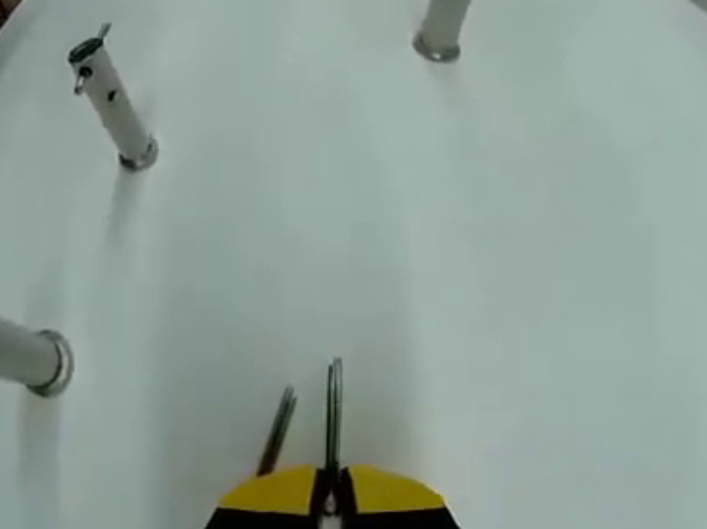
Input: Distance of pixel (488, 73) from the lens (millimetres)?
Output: 197 millimetres
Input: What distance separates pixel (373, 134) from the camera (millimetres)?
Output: 170 millimetres
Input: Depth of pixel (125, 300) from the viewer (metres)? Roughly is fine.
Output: 0.13 metres
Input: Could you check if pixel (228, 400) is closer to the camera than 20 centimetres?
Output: yep
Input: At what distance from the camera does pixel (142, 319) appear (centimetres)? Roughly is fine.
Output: 13 centimetres
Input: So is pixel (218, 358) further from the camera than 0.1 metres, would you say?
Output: yep
